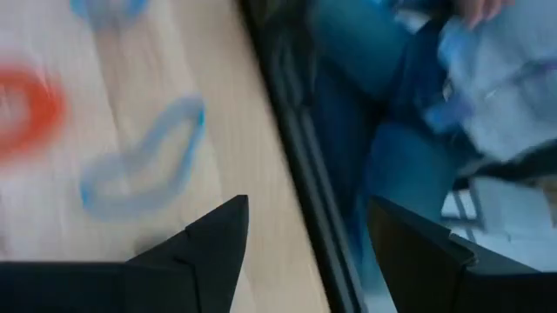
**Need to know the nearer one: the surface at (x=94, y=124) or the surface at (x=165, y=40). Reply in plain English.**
The surface at (x=94, y=124) is the nearer one.

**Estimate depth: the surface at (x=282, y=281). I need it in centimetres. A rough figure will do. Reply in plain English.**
That's 17 centimeters.

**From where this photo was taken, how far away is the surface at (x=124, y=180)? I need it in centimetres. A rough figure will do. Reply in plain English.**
14 centimeters, roughly.

